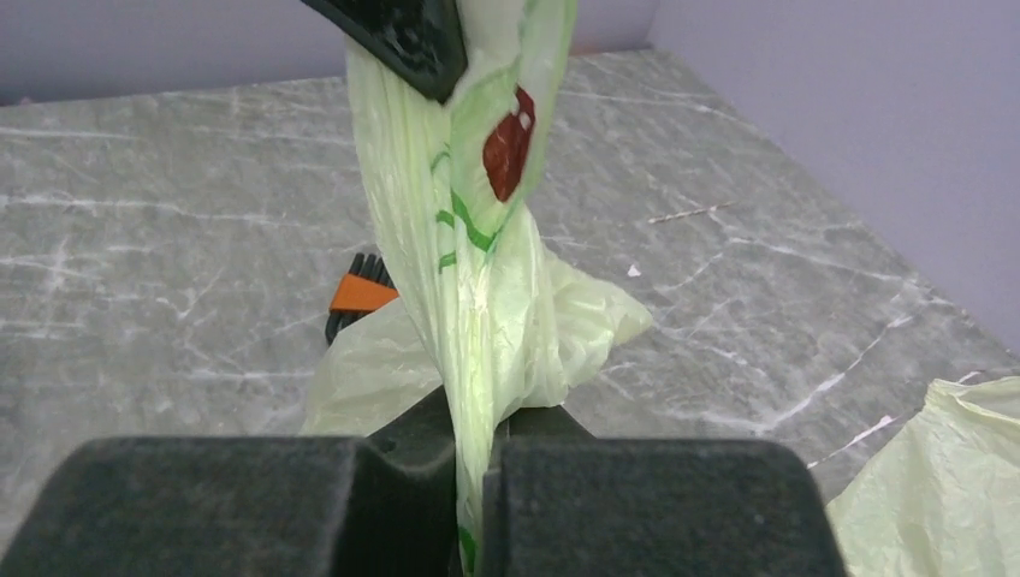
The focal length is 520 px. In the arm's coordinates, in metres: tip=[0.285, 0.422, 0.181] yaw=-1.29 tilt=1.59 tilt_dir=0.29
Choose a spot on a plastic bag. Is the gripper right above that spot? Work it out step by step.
Plastic bag: at (515, 321)
Spot straight below the gripper: (499, 351)
Gap right in the picture ~ -0.001 m
Gap up in the picture ~ -0.023 m, ignoring height (the point only appears above the landing spot because of the viewpoint)
Picture right, in the arm's axes = (cos(yaw), sin(yaw)) = (cos(-1.29), sin(-1.29)) = (0.277, -0.961)
Picture up, in the arm's axes = (-sin(yaw), cos(yaw)) = (0.961, 0.277)
Move = gap right * picture right + gap up * picture up = -0.001 * (0.277, -0.961) + (-0.023) * (0.961, 0.277) = (-0.022, -0.005) m
New position = tip + move = (0.285, 0.422) + (-0.022, -0.005) = (0.263, 0.417) m
Length of the move = sqrt((-0.022)**2 + (-0.005)**2) = 0.023 m
Lined up (within 0.02 m)? 0.023 >= 0.02, so no
